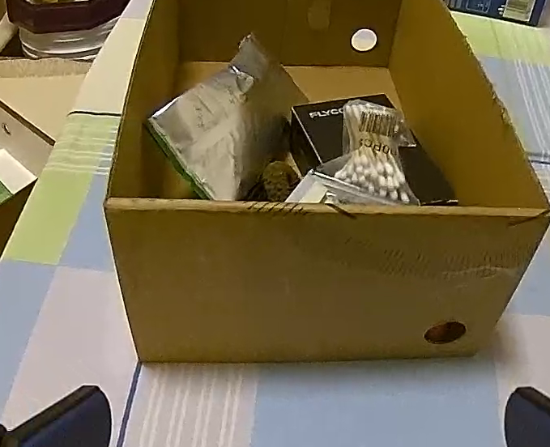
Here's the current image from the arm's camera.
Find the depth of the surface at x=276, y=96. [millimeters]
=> 461 mm
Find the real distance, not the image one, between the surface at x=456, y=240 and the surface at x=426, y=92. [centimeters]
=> 22.1 cm
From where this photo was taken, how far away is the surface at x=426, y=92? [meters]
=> 0.466 m
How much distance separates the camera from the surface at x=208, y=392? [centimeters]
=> 33.9 cm
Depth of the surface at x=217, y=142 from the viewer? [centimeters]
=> 39.6 cm
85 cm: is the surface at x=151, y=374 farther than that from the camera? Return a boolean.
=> False
